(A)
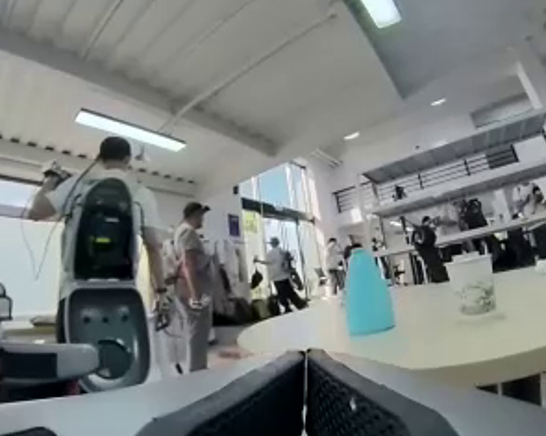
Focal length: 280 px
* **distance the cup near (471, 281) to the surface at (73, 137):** 4.2 meters
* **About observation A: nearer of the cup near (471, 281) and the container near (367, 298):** The cup
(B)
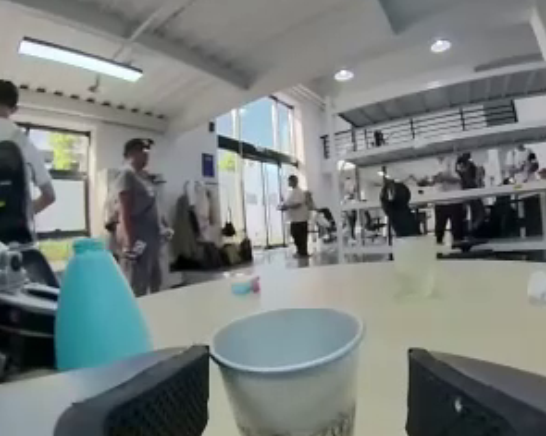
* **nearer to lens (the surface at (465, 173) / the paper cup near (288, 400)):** The paper cup near (288, 400)
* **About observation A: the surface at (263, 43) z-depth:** 2.2 meters
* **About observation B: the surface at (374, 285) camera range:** 0.6 meters
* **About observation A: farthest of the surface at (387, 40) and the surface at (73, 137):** The surface at (73, 137)
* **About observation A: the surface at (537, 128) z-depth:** 1.9 meters
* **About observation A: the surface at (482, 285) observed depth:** 0.3 meters
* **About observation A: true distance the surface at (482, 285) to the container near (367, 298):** 0.2 meters
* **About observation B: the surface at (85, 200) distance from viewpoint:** 3.9 meters
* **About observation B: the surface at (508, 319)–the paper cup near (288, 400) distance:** 0.3 meters
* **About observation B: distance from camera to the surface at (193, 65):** 2.8 meters
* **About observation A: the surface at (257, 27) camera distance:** 2.1 meters
